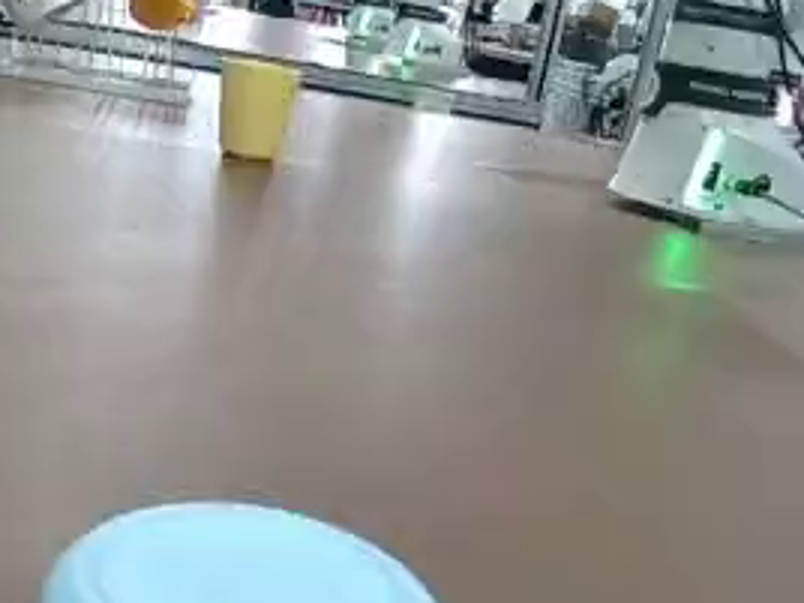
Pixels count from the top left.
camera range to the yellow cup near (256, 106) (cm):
107
